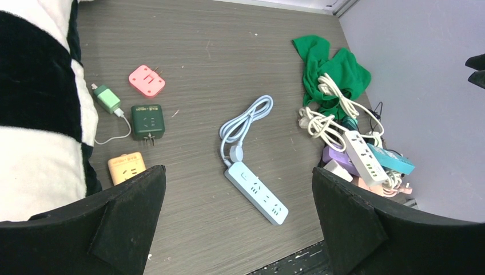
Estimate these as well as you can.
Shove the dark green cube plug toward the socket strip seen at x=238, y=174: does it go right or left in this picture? Right
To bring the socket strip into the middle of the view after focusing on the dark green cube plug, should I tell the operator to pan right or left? Right
